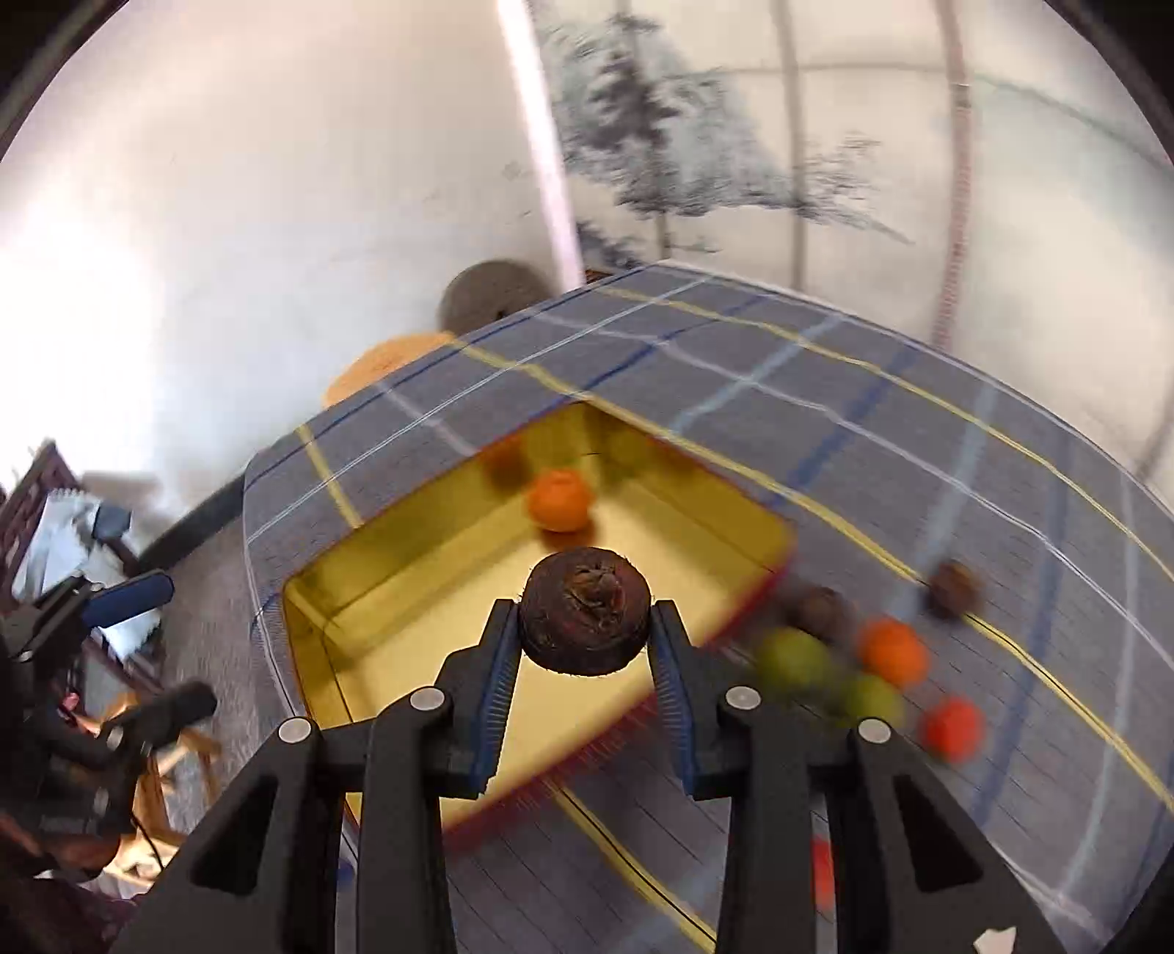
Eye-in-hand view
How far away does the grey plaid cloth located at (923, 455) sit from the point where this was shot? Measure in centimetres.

The camera is 28.2 centimetres from the grey plaid cloth located at (923, 455).

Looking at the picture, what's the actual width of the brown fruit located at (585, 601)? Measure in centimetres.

Somewhere near 3.2 centimetres.

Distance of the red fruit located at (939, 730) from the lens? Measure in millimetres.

The depth is 137 millimetres.

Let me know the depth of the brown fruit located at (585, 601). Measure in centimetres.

The brown fruit located at (585, 601) sits about 10.9 centimetres away.

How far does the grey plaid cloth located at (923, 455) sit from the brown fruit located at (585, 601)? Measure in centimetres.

The distance is about 32.4 centimetres.

